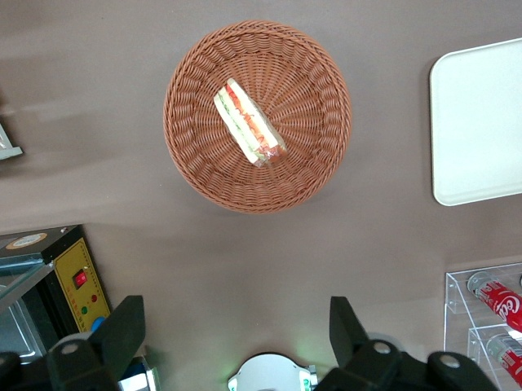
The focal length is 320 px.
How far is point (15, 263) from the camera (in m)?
0.49
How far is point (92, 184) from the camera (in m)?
0.58
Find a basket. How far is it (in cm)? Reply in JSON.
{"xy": [314, 166], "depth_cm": 53.8}
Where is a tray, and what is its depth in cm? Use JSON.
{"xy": [481, 122], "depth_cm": 54.5}
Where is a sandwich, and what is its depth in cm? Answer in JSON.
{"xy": [249, 125], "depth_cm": 44.7}
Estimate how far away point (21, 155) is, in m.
0.56
